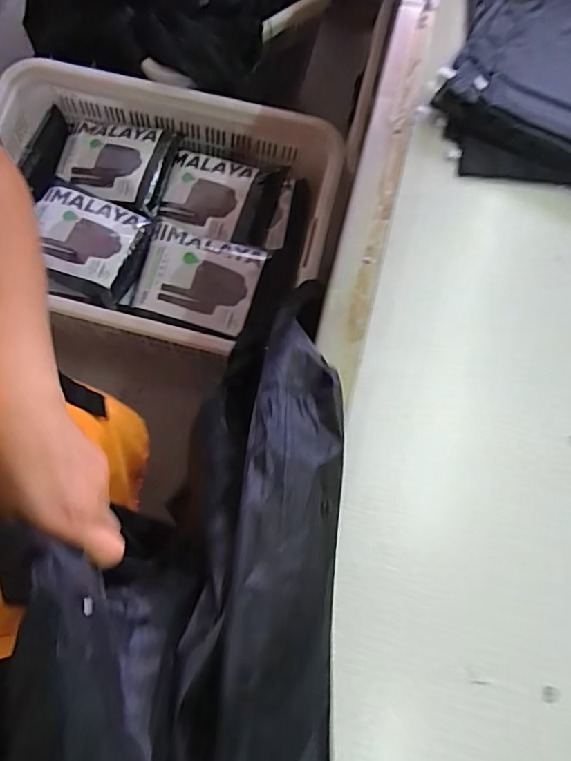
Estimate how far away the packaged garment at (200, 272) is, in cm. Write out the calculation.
Edges: (144, 263), (253, 297)
True size: about 25.1 cm
Apparent size = sqrt((253 - 144)^2 + (297 - 263)^2) = 114 px
Focal length: about 500 px
Depth = focal length * true size / apparent size = 500 * 25.1 / 114 = 110.1 cm
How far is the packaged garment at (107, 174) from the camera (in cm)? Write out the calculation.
Edges: (65, 143), (163, 176)
True size: about 25.3 cm
Apparent size = sqrt((163 - 65)^2 + (176 - 143)^2) = 103 px
Depth = focal length * true size / apparent size = 500 * 25.3 / 103 = 122.8 cm
